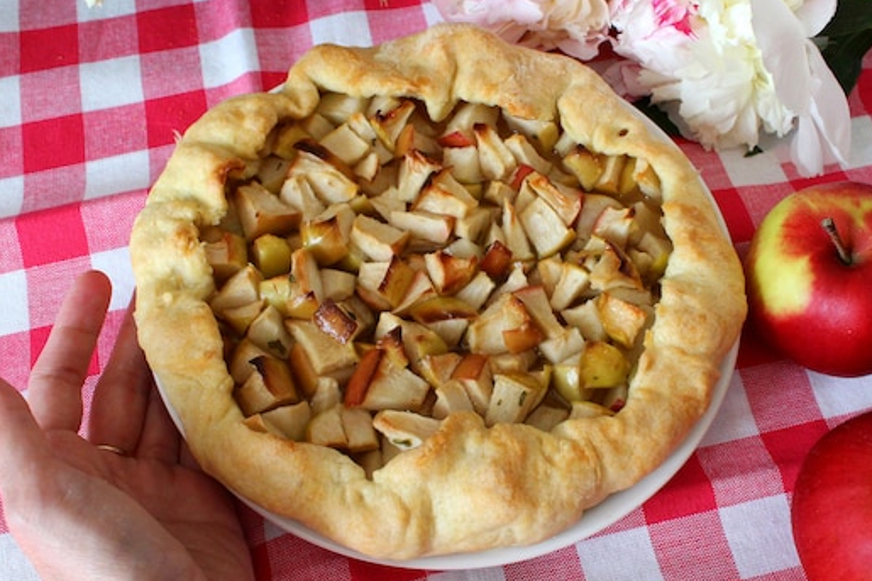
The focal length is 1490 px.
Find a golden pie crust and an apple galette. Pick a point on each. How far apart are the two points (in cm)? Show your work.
Golden pie crust: at (461, 453), depth ≈ 56.8 cm
Apple galette: at (432, 295), depth ≈ 61.7 cm
Difference across the image ≈ 6.1 cm
Depth difference = 61.7 − 56.8 = 4.9 cm
Distance = √(difference across the image² + depth difference²) = √(6.1² + 4.9²) = 7.8 cm
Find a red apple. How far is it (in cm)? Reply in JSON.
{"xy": [842, 278], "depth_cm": 61.4}
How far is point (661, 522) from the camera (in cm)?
62.1
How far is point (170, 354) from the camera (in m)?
0.587
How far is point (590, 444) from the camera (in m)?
0.575
